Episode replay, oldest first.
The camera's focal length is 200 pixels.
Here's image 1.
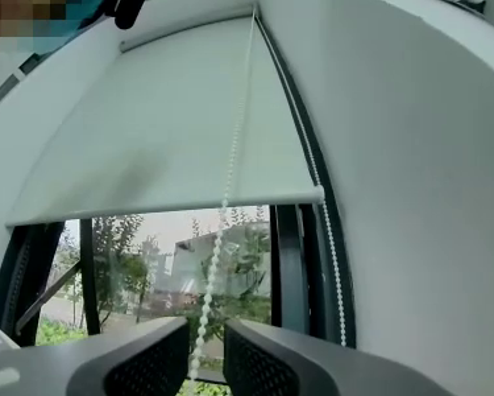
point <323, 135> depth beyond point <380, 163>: 15cm
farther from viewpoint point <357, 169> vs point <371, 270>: Point <357, 169>
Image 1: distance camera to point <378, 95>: 15cm
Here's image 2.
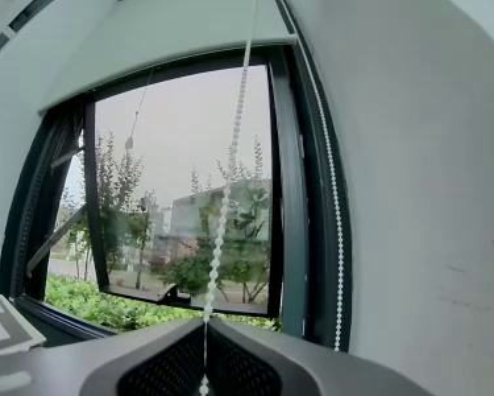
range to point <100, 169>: 59cm
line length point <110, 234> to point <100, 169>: 24cm
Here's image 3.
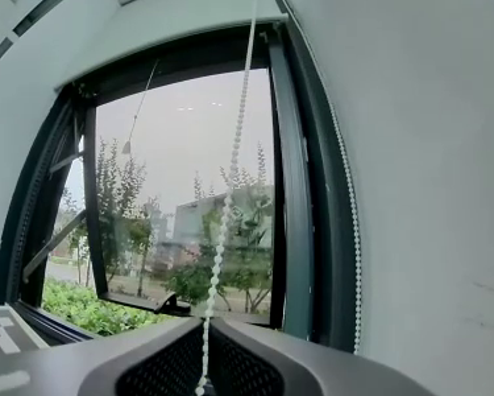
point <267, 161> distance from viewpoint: 51cm
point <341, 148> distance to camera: 26cm
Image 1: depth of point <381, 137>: 15cm
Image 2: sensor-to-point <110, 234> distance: 59cm
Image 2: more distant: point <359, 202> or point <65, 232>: Point <65, 232>
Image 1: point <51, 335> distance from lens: 59cm
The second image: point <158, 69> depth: 53cm
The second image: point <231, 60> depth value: 52cm
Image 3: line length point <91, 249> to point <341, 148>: 79cm
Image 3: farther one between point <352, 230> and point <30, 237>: Point <30, 237>
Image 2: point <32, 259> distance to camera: 35cm
